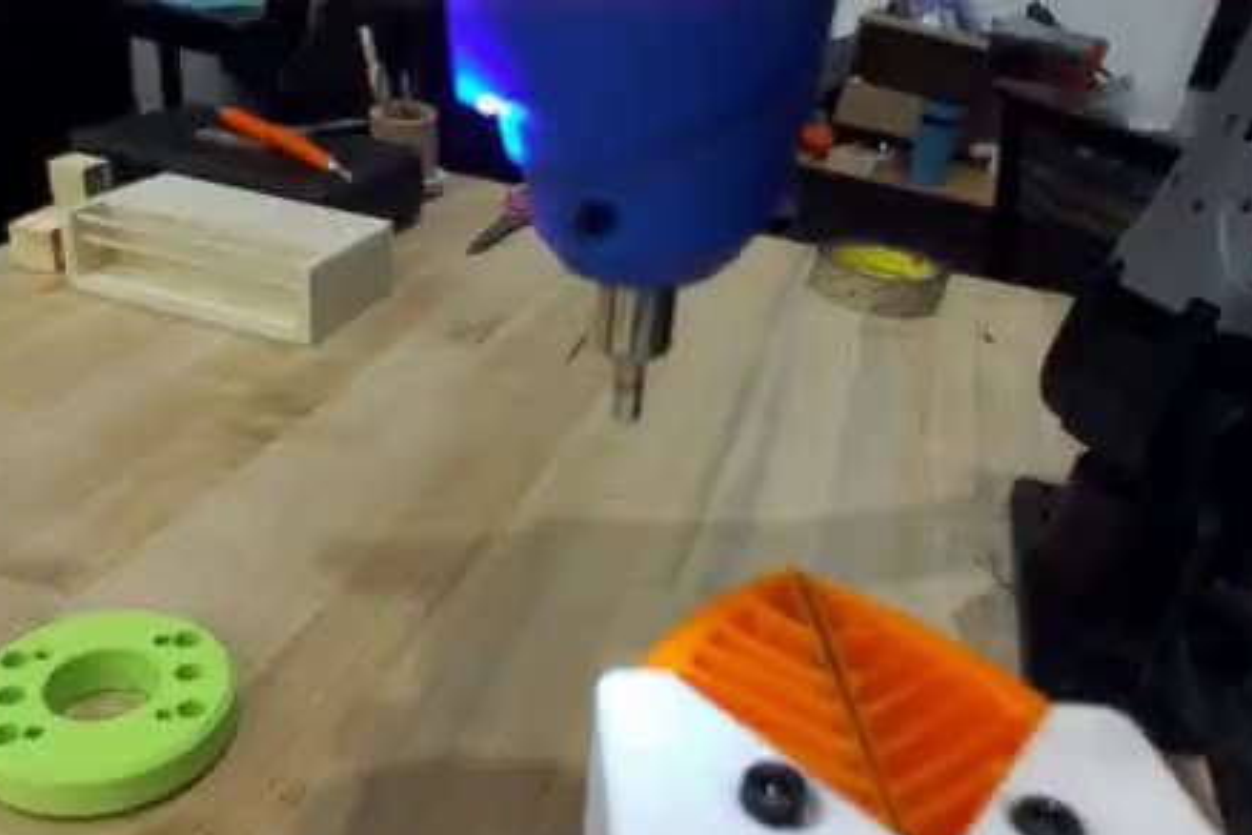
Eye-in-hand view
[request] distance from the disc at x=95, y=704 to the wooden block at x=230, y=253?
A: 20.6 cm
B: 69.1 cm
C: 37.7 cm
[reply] C
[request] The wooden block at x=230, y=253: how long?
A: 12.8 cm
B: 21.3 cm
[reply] B
